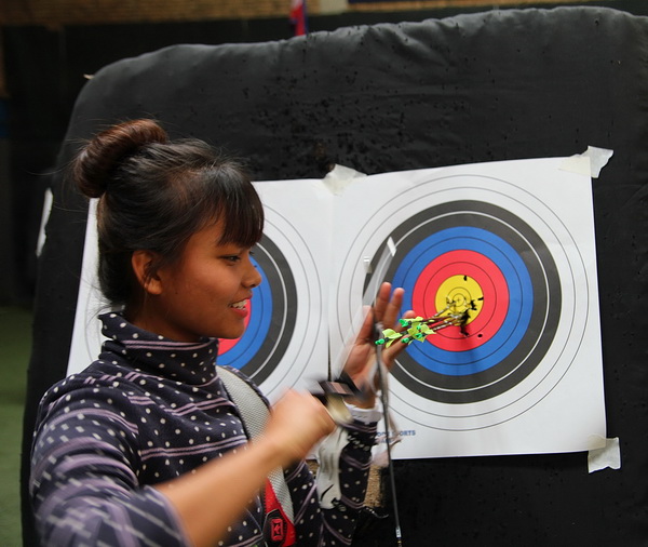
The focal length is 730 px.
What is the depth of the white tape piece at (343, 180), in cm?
128.6
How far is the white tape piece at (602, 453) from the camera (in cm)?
107.9
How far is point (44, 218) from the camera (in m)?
1.489
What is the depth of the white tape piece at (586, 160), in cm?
114.3
